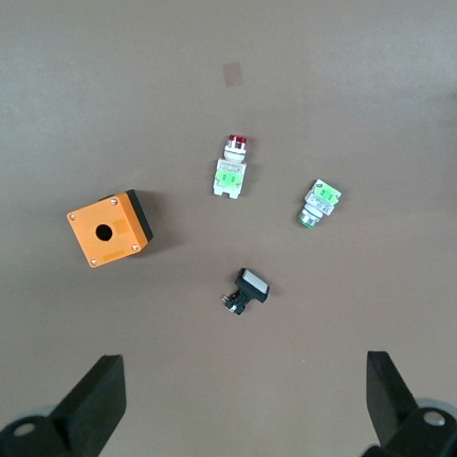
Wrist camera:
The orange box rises 6.3 centimeters from the tabletop.
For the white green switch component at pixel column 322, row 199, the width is 4.2 centimeters.
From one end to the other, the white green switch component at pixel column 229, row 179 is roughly 7.7 centimeters.
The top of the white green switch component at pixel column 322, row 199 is 2.7 centimeters above the tabletop.
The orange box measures 8.5 centimeters across.
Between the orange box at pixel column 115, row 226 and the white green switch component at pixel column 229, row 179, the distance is 15.6 centimeters.
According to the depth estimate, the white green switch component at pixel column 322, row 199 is 55.3 centimeters from the camera.
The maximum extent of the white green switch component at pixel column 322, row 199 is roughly 6.5 centimeters.
